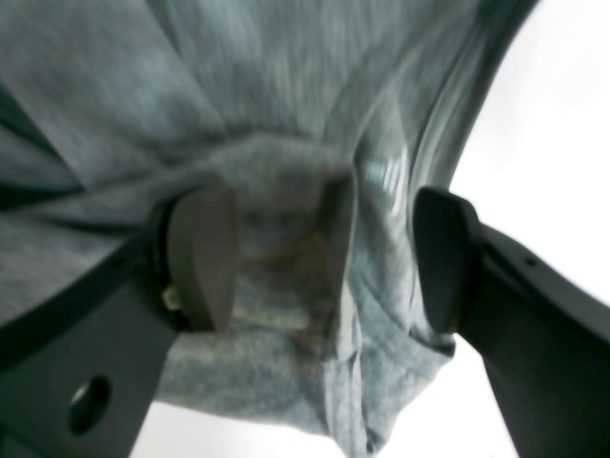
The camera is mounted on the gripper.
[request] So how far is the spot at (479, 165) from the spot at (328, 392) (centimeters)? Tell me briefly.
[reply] ~12.5 cm
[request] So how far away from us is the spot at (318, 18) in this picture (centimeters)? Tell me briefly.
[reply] 13.6 cm.
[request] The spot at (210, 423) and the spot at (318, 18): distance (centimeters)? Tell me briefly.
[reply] Best guess: 17.8 cm.
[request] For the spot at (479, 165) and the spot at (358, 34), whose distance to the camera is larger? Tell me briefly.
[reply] The spot at (479, 165) is deeper.
